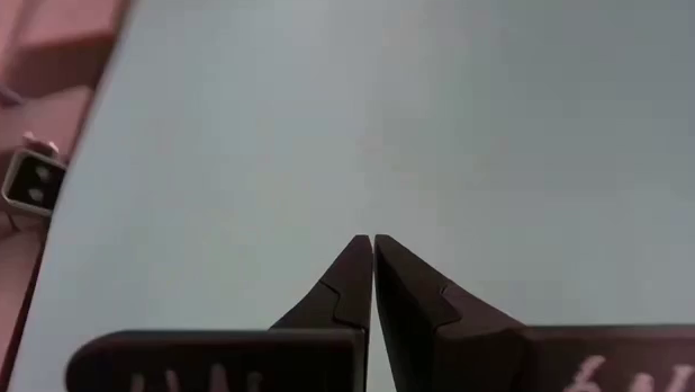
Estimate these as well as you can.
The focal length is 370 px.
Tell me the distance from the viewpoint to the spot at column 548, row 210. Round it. 23 centimetres
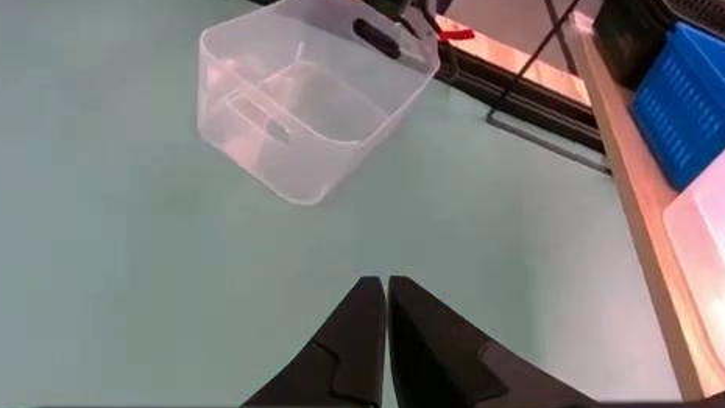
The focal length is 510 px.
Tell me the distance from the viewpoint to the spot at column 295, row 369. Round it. 7 centimetres
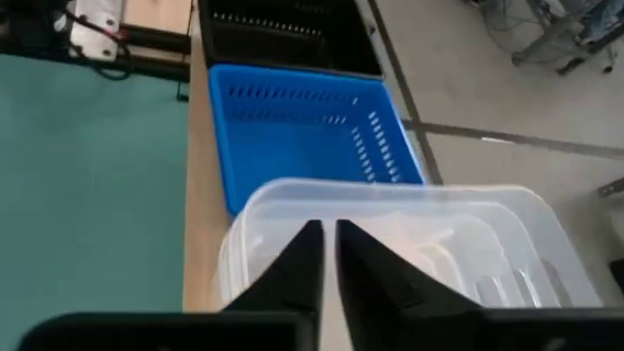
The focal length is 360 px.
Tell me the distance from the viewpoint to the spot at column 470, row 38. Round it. 272 centimetres
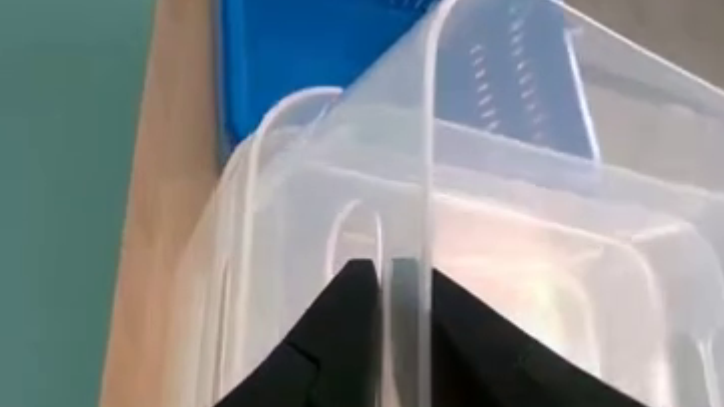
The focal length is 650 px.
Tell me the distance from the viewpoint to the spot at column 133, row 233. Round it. 23 centimetres
